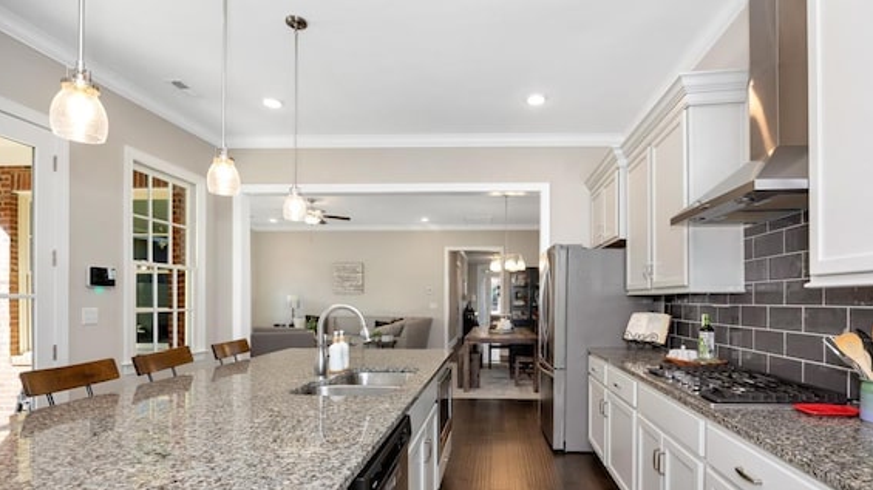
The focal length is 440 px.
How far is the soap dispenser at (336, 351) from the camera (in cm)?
215.4
